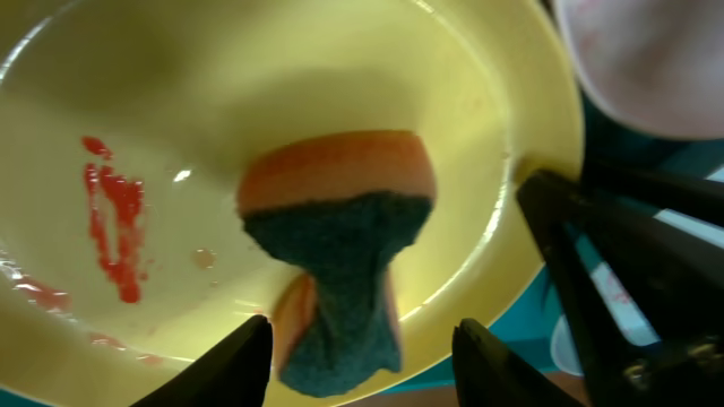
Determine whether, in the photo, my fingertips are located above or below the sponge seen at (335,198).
below
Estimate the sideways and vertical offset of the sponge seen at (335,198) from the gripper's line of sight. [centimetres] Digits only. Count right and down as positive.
[-1, -3]
